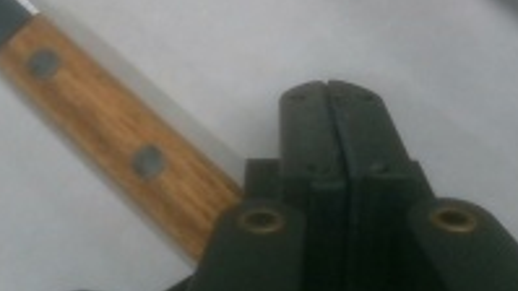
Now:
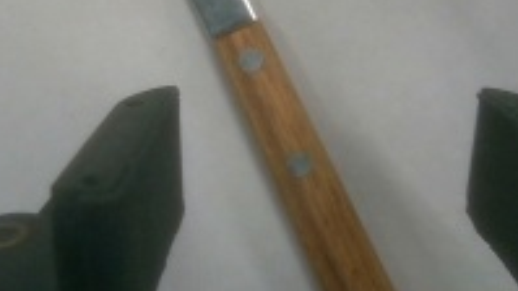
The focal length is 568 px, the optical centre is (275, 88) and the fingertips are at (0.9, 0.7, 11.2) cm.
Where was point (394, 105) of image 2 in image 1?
[246, 84]
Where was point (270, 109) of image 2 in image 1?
[87, 110]
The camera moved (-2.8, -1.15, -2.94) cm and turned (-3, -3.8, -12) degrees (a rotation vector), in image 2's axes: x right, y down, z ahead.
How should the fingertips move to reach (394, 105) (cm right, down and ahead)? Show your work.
In image 1: (246, 84)
Lens distortion: small
Without the rotation = (246, 84) rotated by (3, 3.8, 12) degrees = (288, 52)
Shift in x = 288 - 394 = -106 px
Pixels from centre = 288 - 275 = 13 px
Depth = (focal length * move right - pixels from centre * move ahead) / shift = (568 * (-2.8) - 13 * (-2.94)) / (-106) = (-1590.4 - (-38.22)) / (-106) = -1552.18 / (-106) = 14.6 cm
Right of the camera = (x - centre x) * depth / focal length = (394 - 275) * 14.6 / 568 = 3.1 cm
Down from the camera = (y - centre y) * depth / focal length = (105 - 88) * 14.6 / 568 = 0.4 cm
Offset = (right, down, depth) - fingertips = (3.1, 0.4, 14.6) - (0.9, 0.7, 11.2) = (2.2, -0.3, 3.4) cm
Between the fingers? no
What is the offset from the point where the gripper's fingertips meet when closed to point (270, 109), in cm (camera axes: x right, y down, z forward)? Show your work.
In image 1: (87, 110)
Lens distortion: small
Without the rotation = (87, 110) rotated by (3, 3.8, 12) degrees = (130, 45)
Shift in x = 130 - 270 = -140 px
Pixels from centre = 130 - 275 = -145 px
Depth = (focal length * move right - pixels from centre * move ahead) / shift = (568 * (-2.8) - (-145) * (-2.94)) / (-140) = (-1590.4 - 426.3) / (-140) = -2016.7 / (-140) = 14.4 cm
Right of the camera = (x - centre x) * depth / focal length = (270 - 275) * 14.4 / 568 = -0.1 cm
Down from the camera = (y - centre y) * depth / focal length = (109 - 88) * 14.4 / 568 = 0.5 cm
Offset = (right, down, depth) - fingertips = (-0.1, 0.5, 14.4) - (0.9, 0.7, 11.2) = (-1.0, -0.2, 3.2) cm
Between the fingers? no
